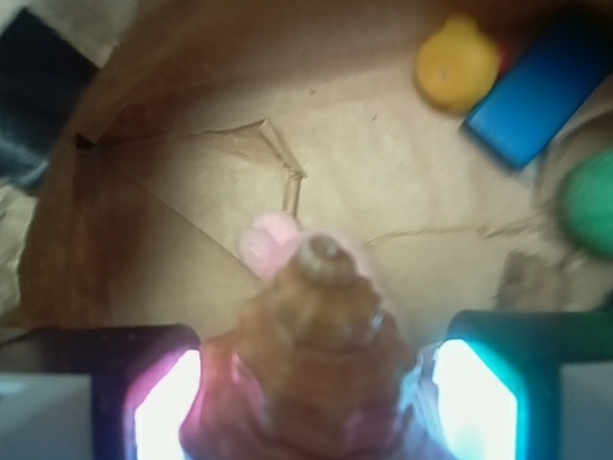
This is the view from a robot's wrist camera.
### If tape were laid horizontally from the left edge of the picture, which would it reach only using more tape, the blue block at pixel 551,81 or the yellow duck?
The blue block.

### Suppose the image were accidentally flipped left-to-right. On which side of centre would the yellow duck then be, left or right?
Left.

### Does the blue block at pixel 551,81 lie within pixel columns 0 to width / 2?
No.

